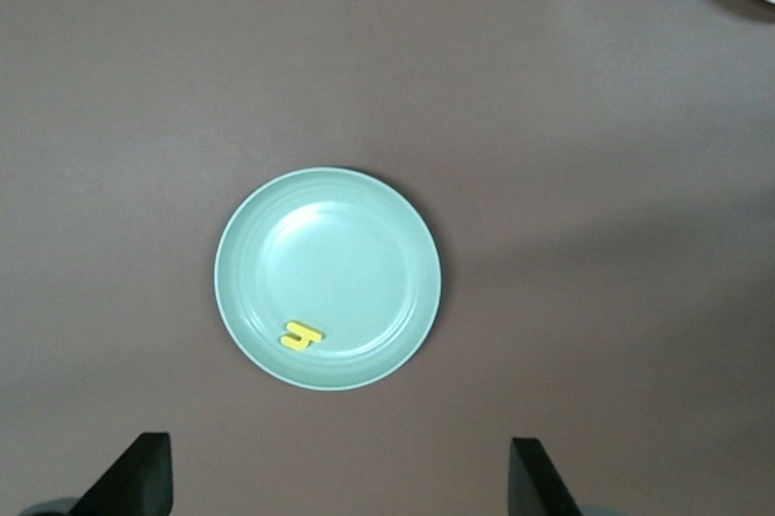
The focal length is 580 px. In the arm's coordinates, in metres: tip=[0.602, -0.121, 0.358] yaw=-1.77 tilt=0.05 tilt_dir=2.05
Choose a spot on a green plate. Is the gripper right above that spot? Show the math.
Green plate: at (326, 250)
Where the gripper would land: (382, 270)
Offset right in the image ≈ -0.051 m
Offset up in the image ≈ 0.019 m
Image right, in the arm's axes = (cos(yaw), sin(yaw)) = (cos(-1.77), sin(-1.77)) = (-0.198, -0.980)
Image up, in the arm's axes = (-sin(yaw), cos(yaw)) = (0.980, -0.198)
Move = offset right · image right + offset up · image up = -0.051 · (-0.198, -0.980) + 0.019 · (0.980, -0.198) = (0.029, 0.046) m
Goal = tip + move = (0.602, -0.121) + (0.029, 0.046) = (0.631, -0.075) m
Length of the move = √(0.029² + 0.046²) = 0.054 m
Lined up (within 0.02 m)? 0.054 ≥ 0.02, so no
